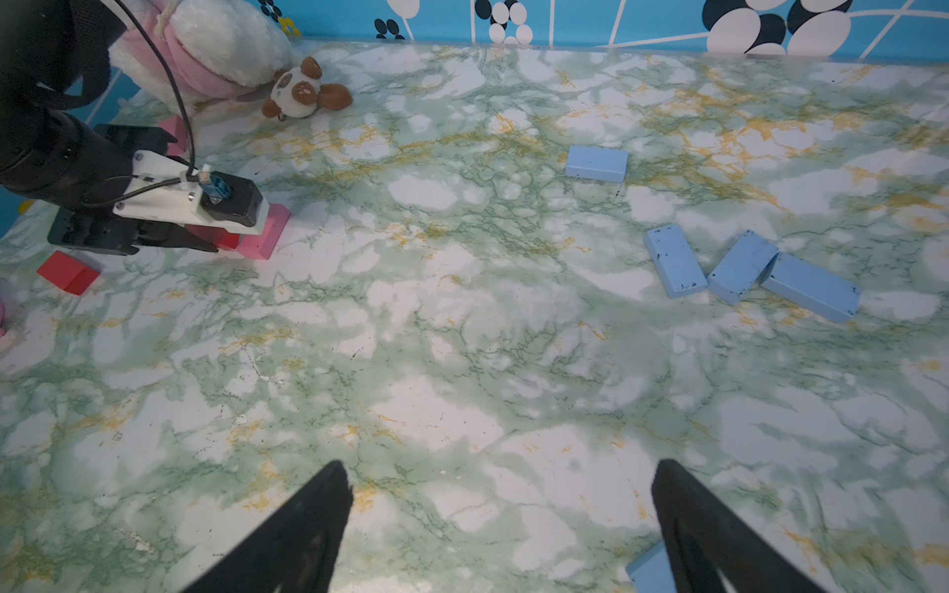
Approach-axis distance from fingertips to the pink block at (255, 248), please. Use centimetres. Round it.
About 26 cm

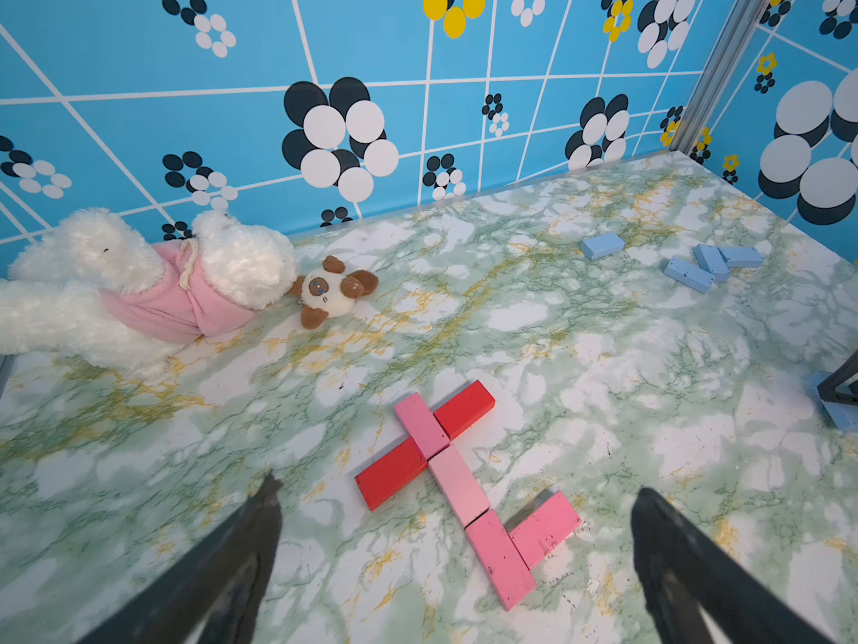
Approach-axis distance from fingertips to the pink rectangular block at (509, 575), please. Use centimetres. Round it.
About 10 cm

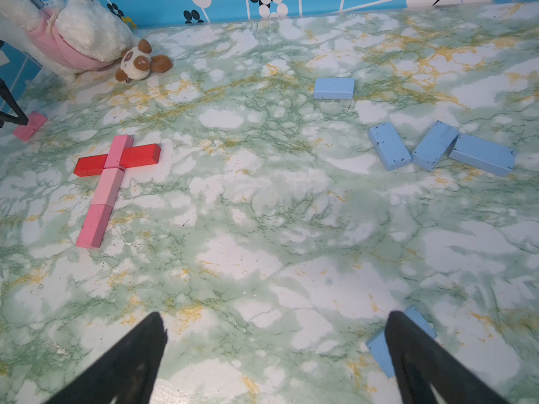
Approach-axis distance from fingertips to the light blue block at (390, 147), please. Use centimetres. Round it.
About 23 cm

